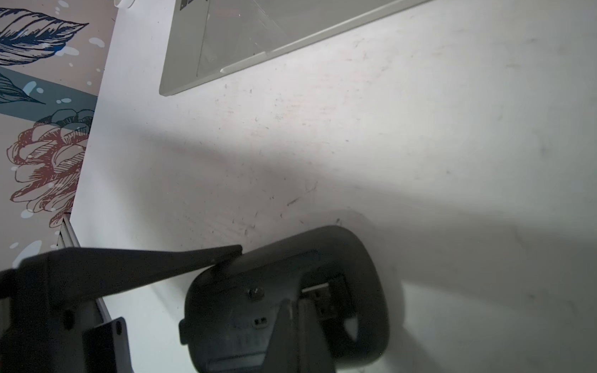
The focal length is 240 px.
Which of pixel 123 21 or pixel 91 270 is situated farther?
pixel 123 21

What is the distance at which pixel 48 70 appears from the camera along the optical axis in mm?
497

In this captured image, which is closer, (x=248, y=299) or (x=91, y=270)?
(x=91, y=270)

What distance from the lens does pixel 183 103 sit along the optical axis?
0.246 m

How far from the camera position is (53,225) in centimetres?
55.8

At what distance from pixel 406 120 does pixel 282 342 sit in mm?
92

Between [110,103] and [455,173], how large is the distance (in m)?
0.559

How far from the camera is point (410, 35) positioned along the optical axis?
4.17 inches

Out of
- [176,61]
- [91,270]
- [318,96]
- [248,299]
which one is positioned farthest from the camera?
[176,61]

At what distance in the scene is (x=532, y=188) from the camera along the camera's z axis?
78mm

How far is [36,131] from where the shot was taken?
1.660ft

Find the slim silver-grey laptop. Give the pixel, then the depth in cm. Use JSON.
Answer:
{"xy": [326, 20], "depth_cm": 13.5}

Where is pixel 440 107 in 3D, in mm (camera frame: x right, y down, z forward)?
(58, -30, 96)

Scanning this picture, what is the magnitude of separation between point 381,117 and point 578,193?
68 mm

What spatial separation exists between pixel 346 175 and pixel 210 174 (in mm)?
124

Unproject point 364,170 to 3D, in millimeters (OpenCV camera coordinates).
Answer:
(31, -7, 114)

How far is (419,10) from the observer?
0.104m

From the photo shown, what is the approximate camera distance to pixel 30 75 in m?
0.482
